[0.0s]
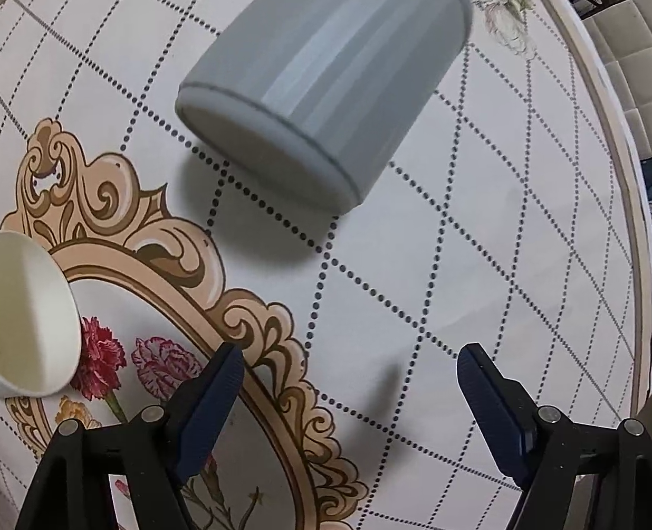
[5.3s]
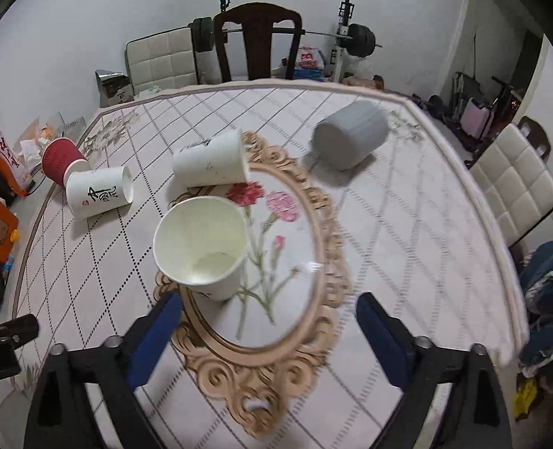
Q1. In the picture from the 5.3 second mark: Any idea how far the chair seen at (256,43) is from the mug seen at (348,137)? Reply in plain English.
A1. My estimate is 37.6 inches.

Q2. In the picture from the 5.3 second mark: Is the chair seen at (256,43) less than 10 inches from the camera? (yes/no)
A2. no

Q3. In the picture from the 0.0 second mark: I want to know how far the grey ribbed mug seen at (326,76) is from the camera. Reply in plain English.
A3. Depth: 3.0 inches.

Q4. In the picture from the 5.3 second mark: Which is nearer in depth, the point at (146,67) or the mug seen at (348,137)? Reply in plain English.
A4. I'd say the mug seen at (348,137).

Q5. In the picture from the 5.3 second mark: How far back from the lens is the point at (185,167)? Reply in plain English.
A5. Depth: 9.9 inches.

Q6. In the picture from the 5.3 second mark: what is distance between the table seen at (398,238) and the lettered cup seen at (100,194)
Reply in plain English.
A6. The distance is about 15.5 inches.

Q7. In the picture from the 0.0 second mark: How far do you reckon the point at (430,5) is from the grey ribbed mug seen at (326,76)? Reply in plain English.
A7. Just about 2.0 inches.

